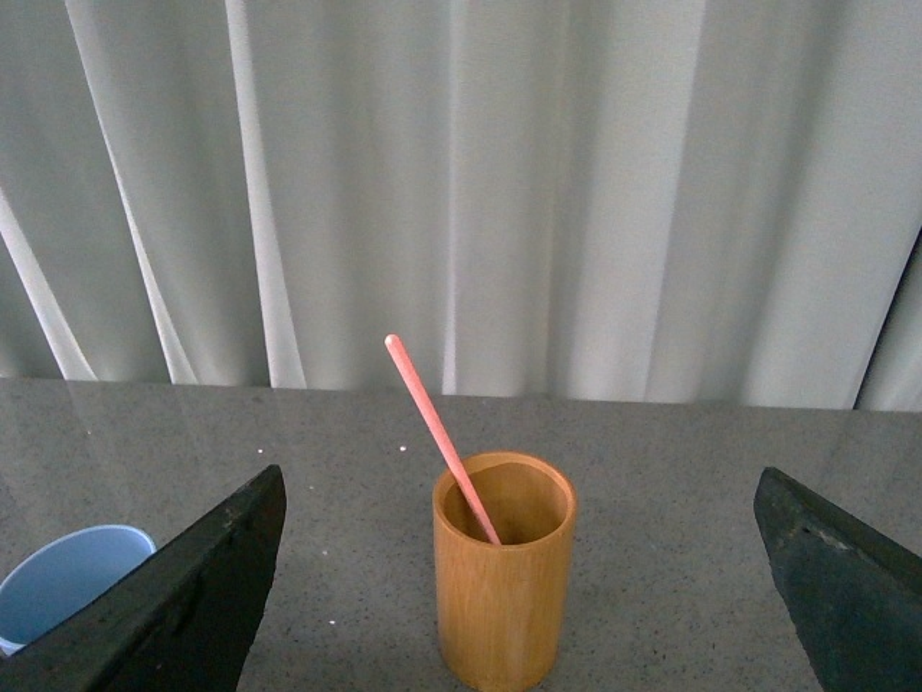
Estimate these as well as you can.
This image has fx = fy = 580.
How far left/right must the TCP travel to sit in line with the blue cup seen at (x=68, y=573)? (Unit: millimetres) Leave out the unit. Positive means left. 239
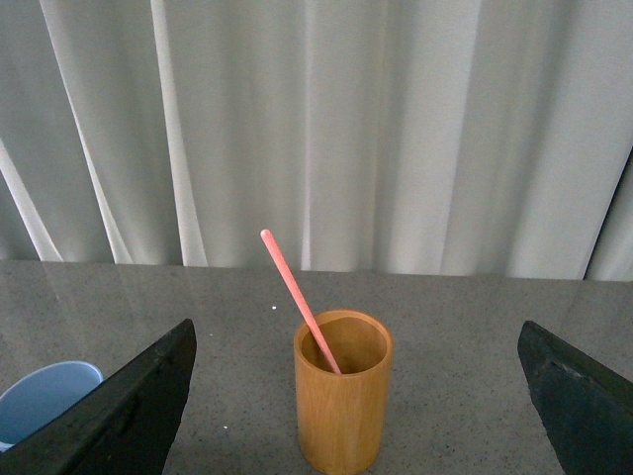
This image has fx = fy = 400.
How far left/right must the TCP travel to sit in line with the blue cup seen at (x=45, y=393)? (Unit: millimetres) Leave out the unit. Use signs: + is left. 239
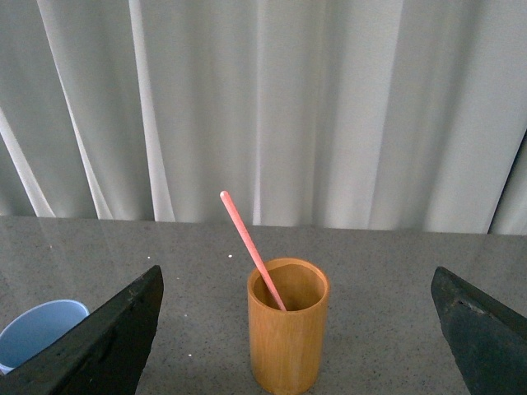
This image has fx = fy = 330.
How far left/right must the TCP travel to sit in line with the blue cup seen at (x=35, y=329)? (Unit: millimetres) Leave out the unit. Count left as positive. 240
